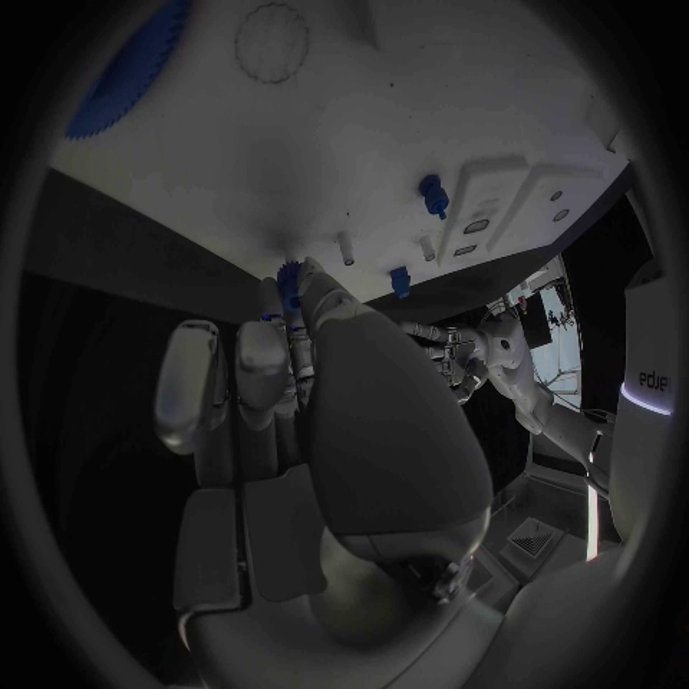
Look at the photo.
- farther from viewpoint pixel x=205, y=181 vs pixel x=461, y=257: Pixel x=461, y=257
- camera depth of pixel x=375, y=185: 9.6 cm
- more remote of pixel x=462, y=296 and pixel x=427, y=333: Pixel x=462, y=296
- camera-to-pixel x=371, y=132 distance: 6.6 cm
